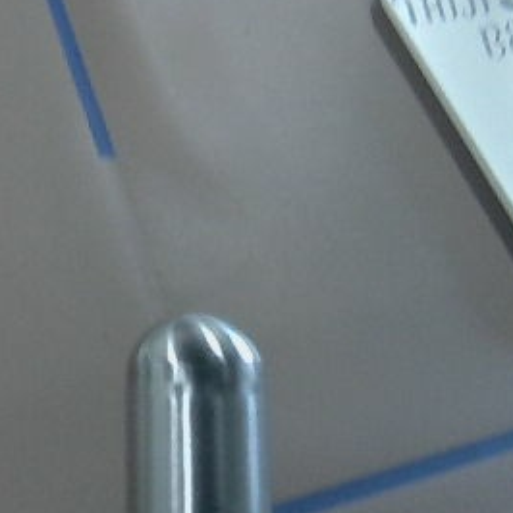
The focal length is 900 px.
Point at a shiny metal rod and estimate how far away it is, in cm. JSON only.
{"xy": [199, 490], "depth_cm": 13.5}
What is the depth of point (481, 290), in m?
0.511
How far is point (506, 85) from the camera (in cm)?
60.6
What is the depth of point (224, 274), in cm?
48.4
